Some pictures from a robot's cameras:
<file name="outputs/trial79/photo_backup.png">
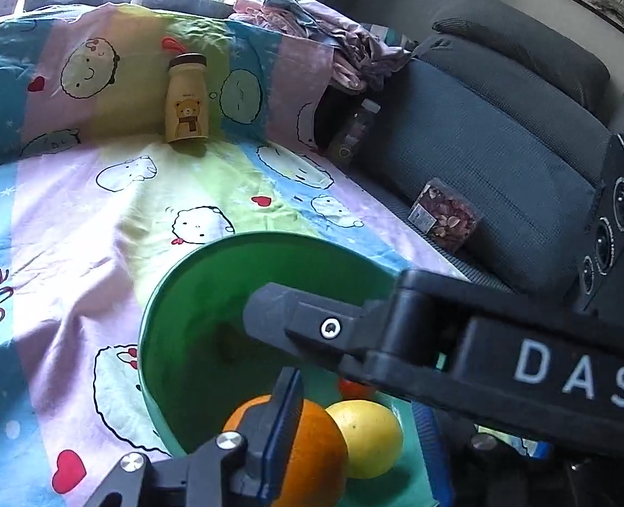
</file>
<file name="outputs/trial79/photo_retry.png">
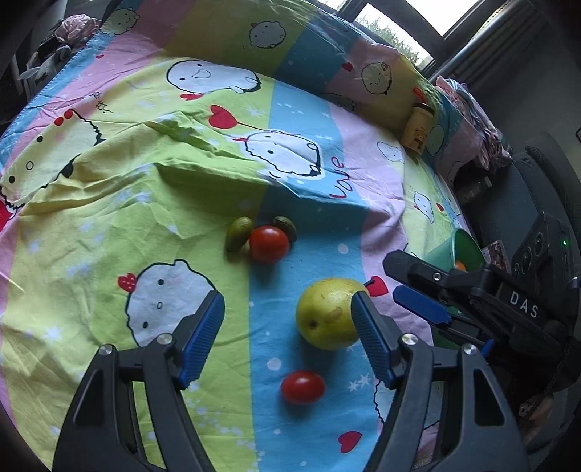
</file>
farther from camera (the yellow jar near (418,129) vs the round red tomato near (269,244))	The yellow jar.
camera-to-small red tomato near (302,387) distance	13cm.
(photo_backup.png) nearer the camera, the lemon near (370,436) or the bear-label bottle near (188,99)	The lemon.
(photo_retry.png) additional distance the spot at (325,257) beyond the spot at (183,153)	4cm.
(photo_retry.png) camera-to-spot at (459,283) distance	9cm.
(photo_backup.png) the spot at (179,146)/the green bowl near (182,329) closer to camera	The green bowl near (182,329).
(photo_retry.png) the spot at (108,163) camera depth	14cm.
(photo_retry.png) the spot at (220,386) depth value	13cm.
